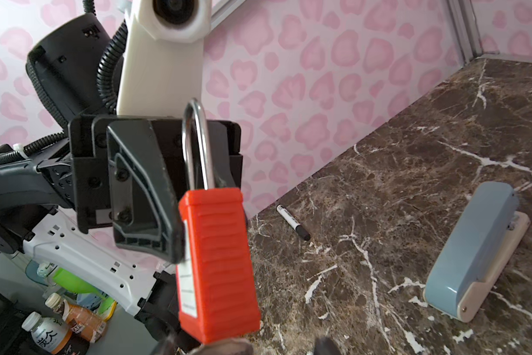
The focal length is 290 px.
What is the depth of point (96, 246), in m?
0.461
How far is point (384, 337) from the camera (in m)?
0.358
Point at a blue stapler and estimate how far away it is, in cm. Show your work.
Pixel: (475, 251)
Endpoints: (441, 310), (513, 189)
Apparent size = √((513 - 441)² + (310 - 189)²) = 141 px
Real size ≈ 14.7 cm
Distance = focal length × real size / apparent size = 290 × 14.7 / 141 = 30.2 cm
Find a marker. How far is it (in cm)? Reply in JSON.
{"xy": [293, 222], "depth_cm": 60.4}
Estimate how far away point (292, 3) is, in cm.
61.4
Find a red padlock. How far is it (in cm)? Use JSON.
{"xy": [215, 261], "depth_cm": 9.4}
